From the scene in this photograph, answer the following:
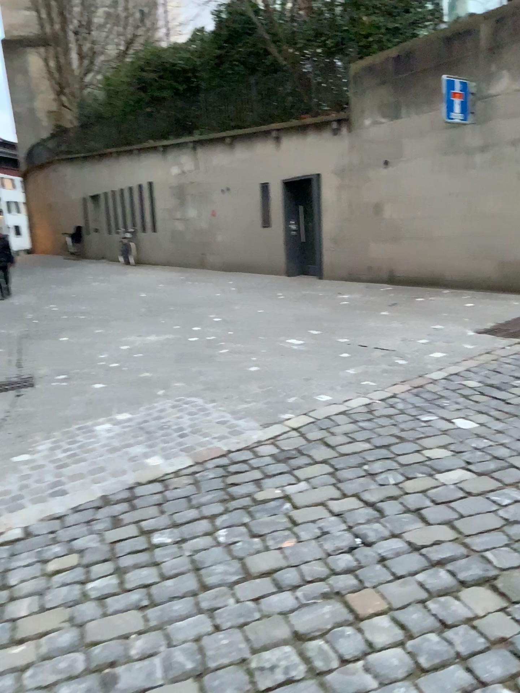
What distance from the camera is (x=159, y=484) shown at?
3.04 meters

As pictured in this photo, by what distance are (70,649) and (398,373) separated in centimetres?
323

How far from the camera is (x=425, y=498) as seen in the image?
103 inches

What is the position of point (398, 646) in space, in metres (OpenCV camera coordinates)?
(0.42, 0.94, 1.76)

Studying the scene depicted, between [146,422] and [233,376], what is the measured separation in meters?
1.06

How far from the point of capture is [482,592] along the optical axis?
1961 mm

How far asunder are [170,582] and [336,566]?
632 mm

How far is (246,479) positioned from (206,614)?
41.0 inches

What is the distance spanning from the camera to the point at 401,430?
3439 millimetres

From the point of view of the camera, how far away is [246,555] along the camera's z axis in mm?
2318

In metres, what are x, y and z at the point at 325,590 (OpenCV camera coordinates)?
(0.24, 0.90, 2.05)

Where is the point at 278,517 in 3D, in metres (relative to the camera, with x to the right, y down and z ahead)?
(0.09, 0.80, 2.59)

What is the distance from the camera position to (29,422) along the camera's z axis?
13.8 ft

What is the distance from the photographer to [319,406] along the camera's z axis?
3.99 meters

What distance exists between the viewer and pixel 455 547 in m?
2.22

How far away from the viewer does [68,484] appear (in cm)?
314

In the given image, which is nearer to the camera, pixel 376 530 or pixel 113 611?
pixel 113 611

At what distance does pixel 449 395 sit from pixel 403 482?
4.52ft

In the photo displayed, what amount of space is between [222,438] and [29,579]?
4.83 ft
